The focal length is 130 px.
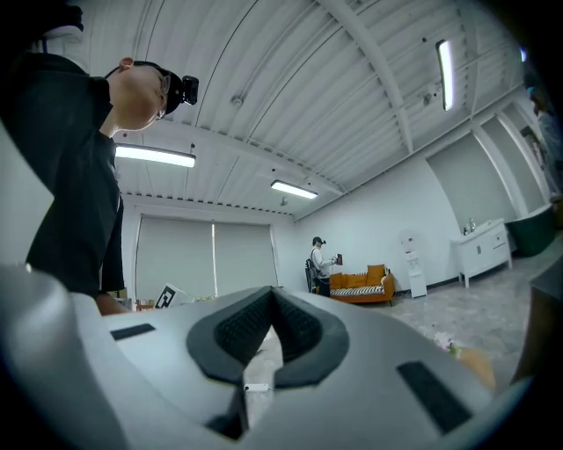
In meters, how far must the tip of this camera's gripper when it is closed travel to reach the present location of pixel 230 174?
2.543

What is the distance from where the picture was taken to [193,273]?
2.595 metres

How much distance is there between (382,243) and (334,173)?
6.396 feet

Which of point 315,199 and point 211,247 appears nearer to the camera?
point 211,247

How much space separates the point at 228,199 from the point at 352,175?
3.100 meters

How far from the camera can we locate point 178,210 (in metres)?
2.725

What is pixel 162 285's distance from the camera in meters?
2.125

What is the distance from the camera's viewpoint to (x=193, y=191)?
2525 mm

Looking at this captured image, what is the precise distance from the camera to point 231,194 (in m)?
2.935

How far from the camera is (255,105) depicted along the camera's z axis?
123.5cm

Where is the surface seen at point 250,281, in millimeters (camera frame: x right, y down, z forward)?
(-642, 1511, 3289)

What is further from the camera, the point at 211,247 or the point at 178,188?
the point at 211,247

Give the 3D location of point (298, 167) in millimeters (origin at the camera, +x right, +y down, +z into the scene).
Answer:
(448, -1068, 2341)

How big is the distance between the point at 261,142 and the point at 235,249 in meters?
2.608

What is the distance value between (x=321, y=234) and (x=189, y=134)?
12.762ft

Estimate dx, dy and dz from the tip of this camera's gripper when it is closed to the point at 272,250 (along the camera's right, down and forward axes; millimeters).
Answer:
(-70, 741, 3917)

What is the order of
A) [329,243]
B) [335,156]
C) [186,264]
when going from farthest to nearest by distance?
[329,243], [186,264], [335,156]

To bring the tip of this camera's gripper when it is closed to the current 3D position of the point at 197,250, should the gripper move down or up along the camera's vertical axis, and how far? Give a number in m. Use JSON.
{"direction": "down", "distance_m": 0.575}

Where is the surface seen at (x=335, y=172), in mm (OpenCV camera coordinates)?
(1370, -1165, 2712)

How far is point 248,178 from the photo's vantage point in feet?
8.250

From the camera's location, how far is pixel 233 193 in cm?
290.9

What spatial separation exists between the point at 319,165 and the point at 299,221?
2.523 m

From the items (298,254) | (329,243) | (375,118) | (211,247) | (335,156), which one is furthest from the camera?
(298,254)

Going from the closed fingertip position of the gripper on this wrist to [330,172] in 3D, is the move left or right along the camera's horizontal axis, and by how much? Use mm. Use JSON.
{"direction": "right", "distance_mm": 1233}

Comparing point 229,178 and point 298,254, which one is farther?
point 298,254

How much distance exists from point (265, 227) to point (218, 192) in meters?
1.882

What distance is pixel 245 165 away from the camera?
216.7 centimetres
